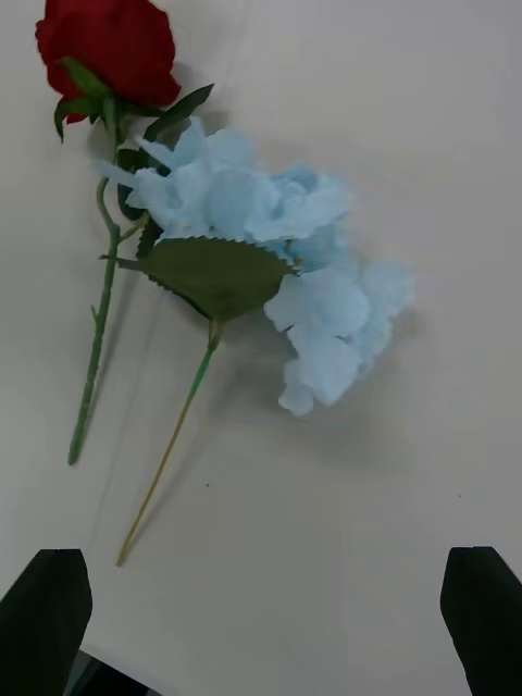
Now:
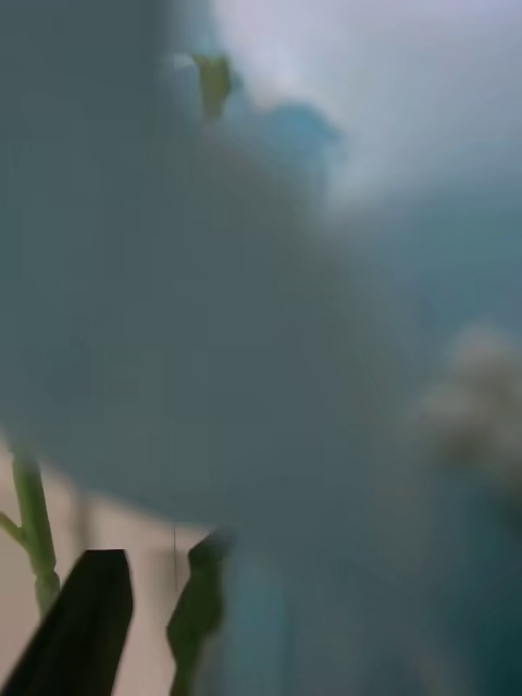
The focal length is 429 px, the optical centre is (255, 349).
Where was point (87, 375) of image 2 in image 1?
[135, 274]
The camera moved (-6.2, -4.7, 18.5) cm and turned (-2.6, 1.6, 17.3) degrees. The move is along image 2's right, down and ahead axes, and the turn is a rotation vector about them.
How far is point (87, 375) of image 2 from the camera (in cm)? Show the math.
Same point in image 1: (135, 274)
Lens distortion: small
Corrected for the turn = (135, 274) rotated by (2.6, -1.6, -17.3) degrees = (101, 295)
Disparity in y = 295 − 375 = -80 px
Pixels from centre = 295 − 349 = -54 px
Depth = (focal length × move down − pixels from centre × move ahead) / disparity = (429 × (-4.7) − (-54) × 18.5) / (-80) = (-2016.3 − (-999)) / (-80) = -1017.3 / (-80) = 12.7 cm
